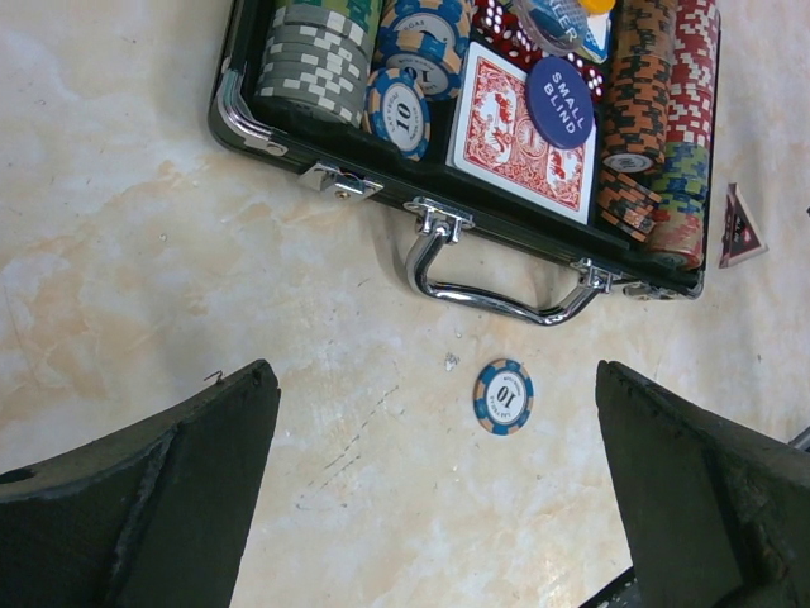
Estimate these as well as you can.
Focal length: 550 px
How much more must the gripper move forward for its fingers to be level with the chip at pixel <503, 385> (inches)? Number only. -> 2.9
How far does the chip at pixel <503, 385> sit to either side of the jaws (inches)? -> right by 1.4
